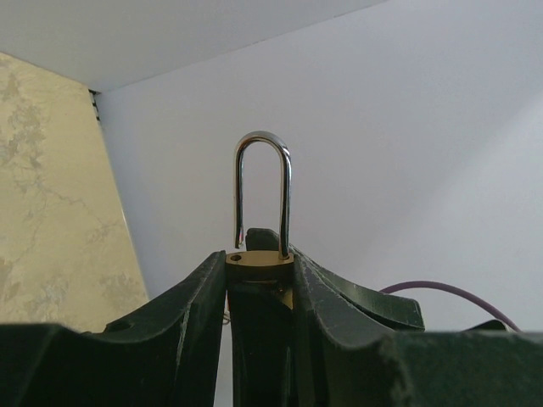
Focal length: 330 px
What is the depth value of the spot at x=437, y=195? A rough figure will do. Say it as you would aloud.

Six hundred fifty-seven millimetres

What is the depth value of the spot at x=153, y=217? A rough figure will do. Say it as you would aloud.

Seven hundred twenty-nine millimetres

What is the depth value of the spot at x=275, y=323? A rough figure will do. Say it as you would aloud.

One hundred thirty-seven millimetres

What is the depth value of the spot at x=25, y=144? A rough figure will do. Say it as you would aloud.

Four hundred seventy-eight millimetres

